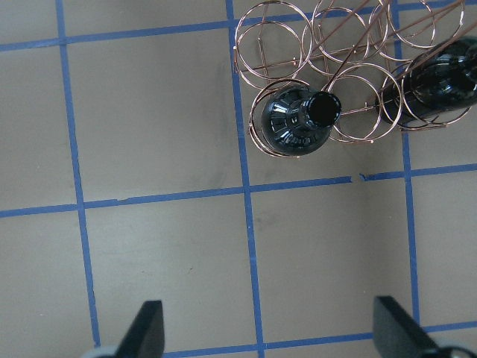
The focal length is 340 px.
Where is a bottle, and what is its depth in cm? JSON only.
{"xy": [300, 115], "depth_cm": 26.7}
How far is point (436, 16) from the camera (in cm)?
49.9
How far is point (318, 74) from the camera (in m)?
0.499
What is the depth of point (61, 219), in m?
0.508
